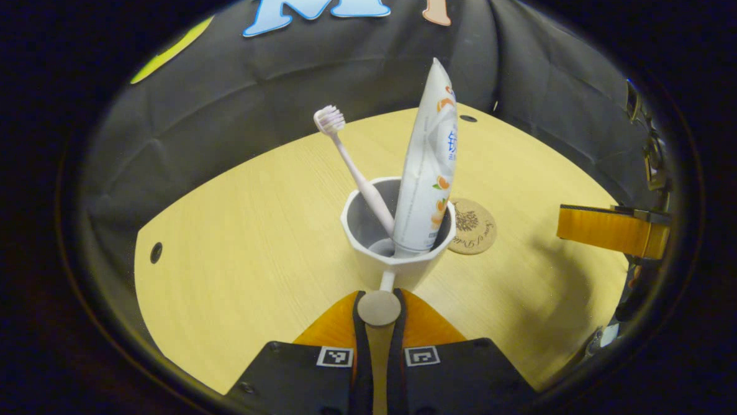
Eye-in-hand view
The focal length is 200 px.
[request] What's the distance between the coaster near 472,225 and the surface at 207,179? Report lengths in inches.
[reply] Around 24.1 in.
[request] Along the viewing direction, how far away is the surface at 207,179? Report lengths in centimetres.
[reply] Around 40.3 cm.
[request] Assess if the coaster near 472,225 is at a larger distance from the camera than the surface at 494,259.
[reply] Yes.
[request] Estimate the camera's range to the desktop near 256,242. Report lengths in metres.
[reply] Around 0.237 m.
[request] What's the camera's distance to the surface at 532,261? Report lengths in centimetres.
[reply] Around 19.9 cm.
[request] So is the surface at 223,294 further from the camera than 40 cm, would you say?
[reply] No.
